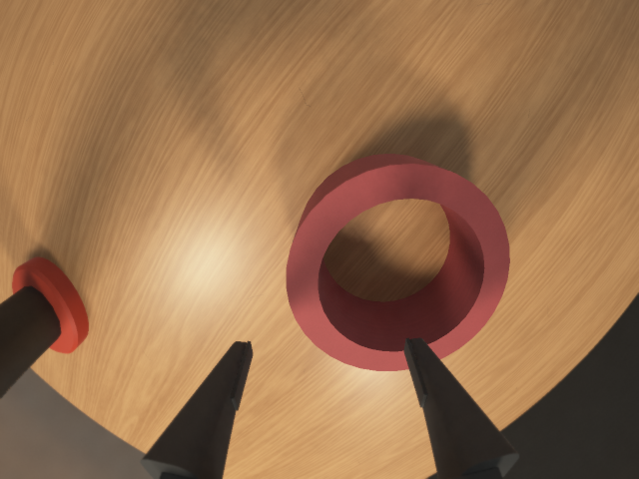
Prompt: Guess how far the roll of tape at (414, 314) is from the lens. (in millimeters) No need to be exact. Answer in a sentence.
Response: The camera is 169mm from the roll of tape at (414, 314).

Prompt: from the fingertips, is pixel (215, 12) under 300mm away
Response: Yes

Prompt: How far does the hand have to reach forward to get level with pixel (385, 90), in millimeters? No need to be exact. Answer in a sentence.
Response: I'd say 66mm.

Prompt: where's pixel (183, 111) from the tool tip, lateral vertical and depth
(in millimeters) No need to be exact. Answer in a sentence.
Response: You'd move 81mm to the left, 98mm up and 69mm forward.

